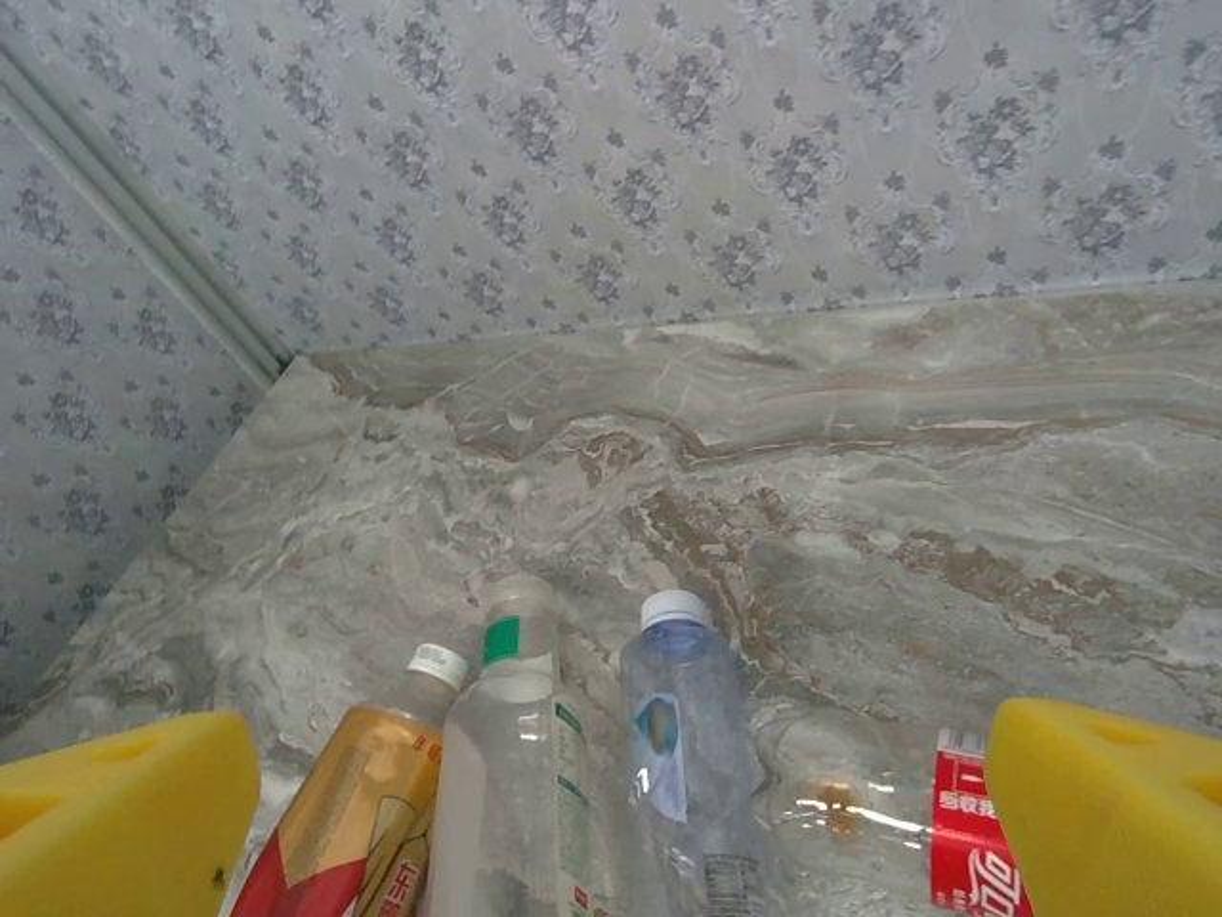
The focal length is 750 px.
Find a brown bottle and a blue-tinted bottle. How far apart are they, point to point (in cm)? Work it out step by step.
Brown bottle: at (361, 812), depth ≈ 32.8 cm
Blue-tinted bottle: at (688, 744), depth ≈ 34.2 cm
Offset in the image plane ≈ 14.8 cm
Depth offset = 34.2 - 32.8 = 1.4 cm
Total distance = sqrt(offset in the image plane^2 + depth offset^2) = sqrt(14.8^2 + 1.4^2) = 14.9 cm
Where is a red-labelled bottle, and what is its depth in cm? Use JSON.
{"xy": [976, 822], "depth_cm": 24.3}
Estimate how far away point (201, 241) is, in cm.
72.5
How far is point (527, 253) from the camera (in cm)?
60.7
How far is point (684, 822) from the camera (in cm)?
32.3
